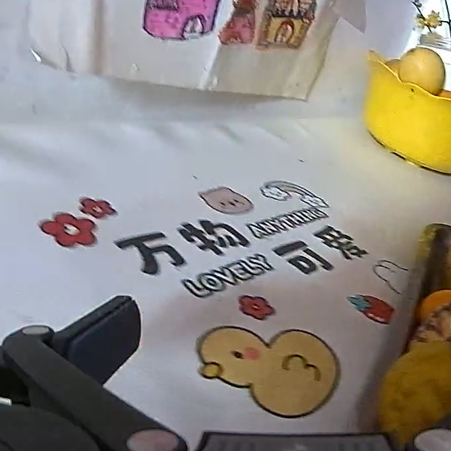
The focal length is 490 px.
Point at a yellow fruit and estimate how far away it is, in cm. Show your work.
Location: (421, 65)
Opposite edges: (401, 58), (444, 77)
Size in pixels = √((444 − 401)² + (77 − 58)²) = 47 px
Actual size ≈ 5.4 cm
Distance = focal length × actual size / size in pixels = 490 × 5.4 / 47 = 56.3 cm
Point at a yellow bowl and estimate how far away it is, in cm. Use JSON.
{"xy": [440, 134], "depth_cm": 55.5}
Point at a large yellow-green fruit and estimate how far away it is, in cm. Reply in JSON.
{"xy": [428, 384], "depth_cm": 16.0}
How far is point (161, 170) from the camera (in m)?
0.340
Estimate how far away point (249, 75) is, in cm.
48.2
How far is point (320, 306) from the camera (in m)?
0.266
